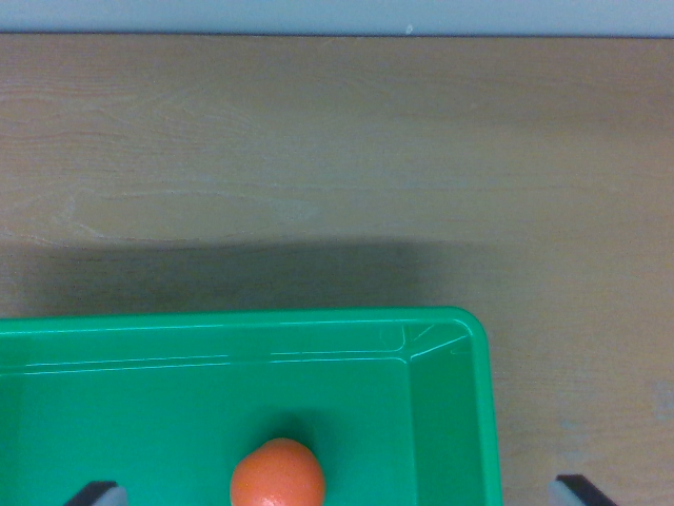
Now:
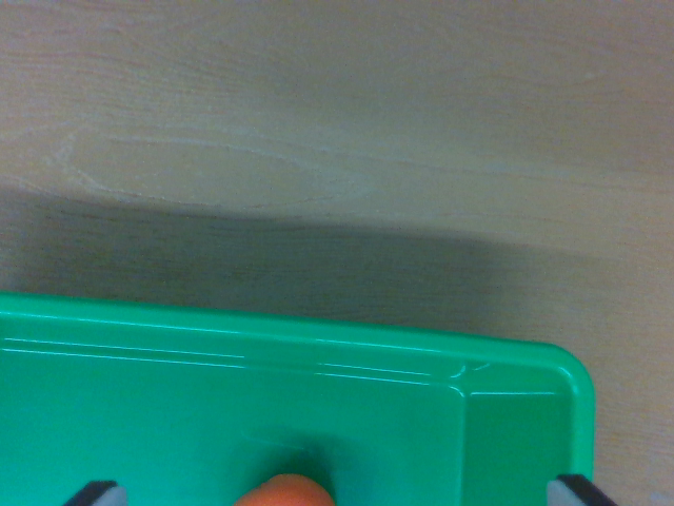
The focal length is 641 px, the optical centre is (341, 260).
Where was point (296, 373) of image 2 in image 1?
[273, 363]
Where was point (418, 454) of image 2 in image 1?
[377, 414]
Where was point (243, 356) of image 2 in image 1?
[230, 355]
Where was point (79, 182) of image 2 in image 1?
[83, 234]
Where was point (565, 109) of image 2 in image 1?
[458, 133]
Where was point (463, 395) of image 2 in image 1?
[405, 362]
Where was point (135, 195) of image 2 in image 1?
[129, 239]
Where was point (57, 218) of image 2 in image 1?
[68, 264]
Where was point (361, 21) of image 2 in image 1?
[292, 83]
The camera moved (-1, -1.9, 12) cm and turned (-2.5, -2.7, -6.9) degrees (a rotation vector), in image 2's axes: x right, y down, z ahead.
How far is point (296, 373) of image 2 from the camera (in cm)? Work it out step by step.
In image 1: (273, 363)
Lens distortion: small
Without the rotation = (273, 363) rotated by (2.5, 2.7, 6.9) degrees = (294, 327)
Shift in y = 327 - 373 = -46 px
Pixels from centre = 327 - 260 = 67 px
Depth = (focal length × move down - pixels from centre × move ahead) / shift = (641 × (-1.9) - 67 × 12) / (-46) = (-1217.9 - 804) / (-46) = -2021.9 / (-46) = 44.0 cm
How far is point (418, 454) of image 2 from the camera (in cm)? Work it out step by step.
In image 1: (377, 414)
Lens distortion: small
Without the rotation = (377, 414) rotated by (2.5, 2.7, 6.9) degrees = (390, 390)
Shift in y = 390 - 454 = -64 px
Pixels from centre = 390 - 260 = 130 px
Depth = (focal length × move down - pixels from centre × move ahead) / shift = (641 × (-1.9) - 130 × 12) / (-64) = (-1217.9 - 1560) / (-64) = -2777.9 / (-64) = 43.4 cm
